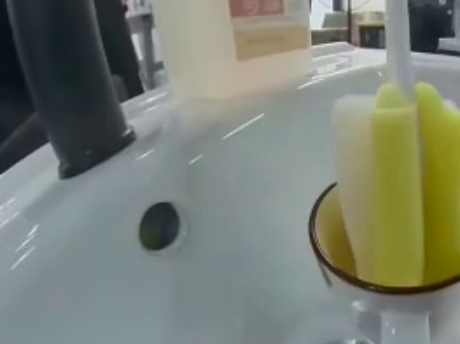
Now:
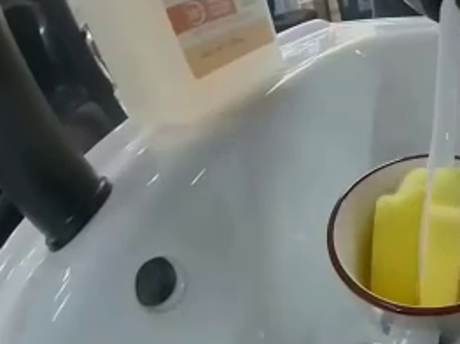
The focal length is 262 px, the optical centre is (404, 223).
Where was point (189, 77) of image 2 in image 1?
[233, 58]
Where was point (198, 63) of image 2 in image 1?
[243, 47]
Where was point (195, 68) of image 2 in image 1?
[239, 51]
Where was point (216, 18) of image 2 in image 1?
[266, 13]
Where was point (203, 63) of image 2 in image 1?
[247, 49]
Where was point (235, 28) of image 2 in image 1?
[279, 27]
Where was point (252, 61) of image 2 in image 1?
[288, 60]
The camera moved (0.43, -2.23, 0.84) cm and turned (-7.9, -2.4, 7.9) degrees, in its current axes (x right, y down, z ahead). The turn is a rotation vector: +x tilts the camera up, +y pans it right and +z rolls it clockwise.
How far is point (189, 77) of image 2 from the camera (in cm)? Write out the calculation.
Match in image 1: (233, 58)
Lens distortion: too large to triangulate
Estimated depth ≈ 11.0 cm
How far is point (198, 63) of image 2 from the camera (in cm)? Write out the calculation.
Match in image 1: (243, 47)
Lens distortion: too large to triangulate
Estimated depth ≈ 11.0 cm
